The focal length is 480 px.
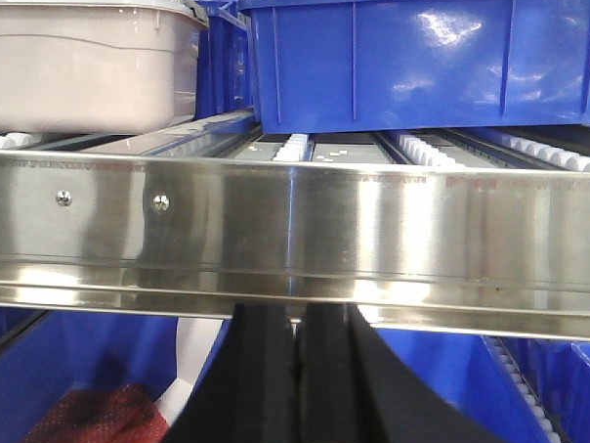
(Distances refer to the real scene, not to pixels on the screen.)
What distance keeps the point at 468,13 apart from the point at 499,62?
7.0cm

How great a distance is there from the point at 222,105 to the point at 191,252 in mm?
517

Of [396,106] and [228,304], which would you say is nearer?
[228,304]

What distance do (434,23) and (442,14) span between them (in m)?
0.014

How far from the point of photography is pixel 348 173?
0.251 metres

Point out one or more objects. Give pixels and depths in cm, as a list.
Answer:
- rail (291, 222): 26.3 cm
- blue crate (418, 60): 59.3 cm
- bin (81, 68): 51.4 cm

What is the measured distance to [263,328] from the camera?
0.099 meters

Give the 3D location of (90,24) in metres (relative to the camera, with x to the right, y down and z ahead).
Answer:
(-0.211, -0.203, 0.496)

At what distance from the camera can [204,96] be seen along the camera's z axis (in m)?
0.687

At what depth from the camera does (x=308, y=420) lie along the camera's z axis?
7.6 centimetres

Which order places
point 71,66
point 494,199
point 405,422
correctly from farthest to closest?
point 71,66 > point 494,199 > point 405,422

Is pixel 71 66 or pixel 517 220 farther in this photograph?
pixel 71 66

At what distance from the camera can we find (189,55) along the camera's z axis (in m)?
0.594

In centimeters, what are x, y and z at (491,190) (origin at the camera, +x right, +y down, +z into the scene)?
(10.1, -1.6, 25.2)

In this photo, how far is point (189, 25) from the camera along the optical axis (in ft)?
1.845

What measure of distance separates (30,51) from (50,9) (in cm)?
5.1

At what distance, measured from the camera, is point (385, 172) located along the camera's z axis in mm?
249

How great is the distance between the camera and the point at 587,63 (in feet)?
1.929
